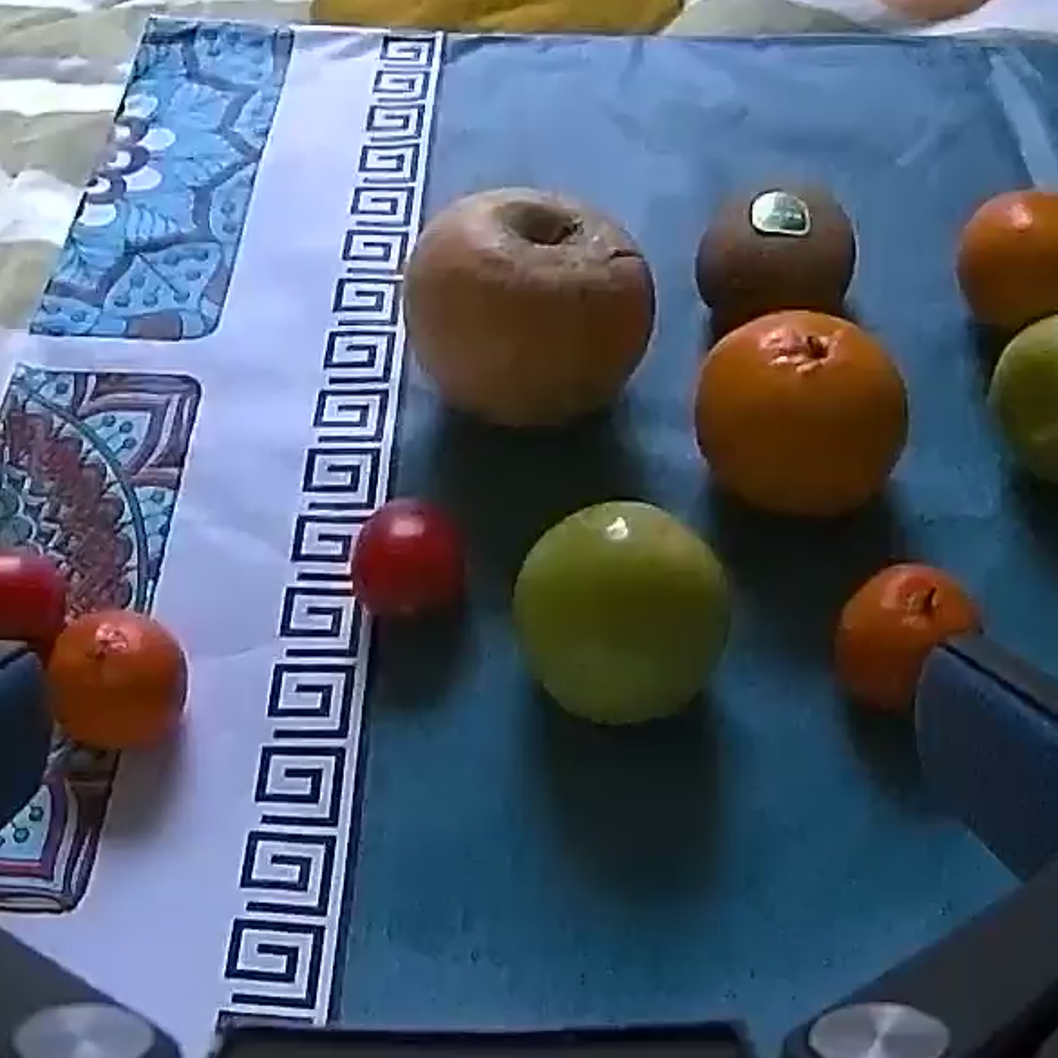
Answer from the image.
<question>Which horizontal direction in the frame leads the kiwi @ (780, 246) to the brown apple @ (529, 304)?</question>
<answer>Left.</answer>
<question>Is the brown apple @ (529, 304) too wide to fit between the fingers when they open to 100 millimetres? Yes or no?</question>
<answer>No.</answer>
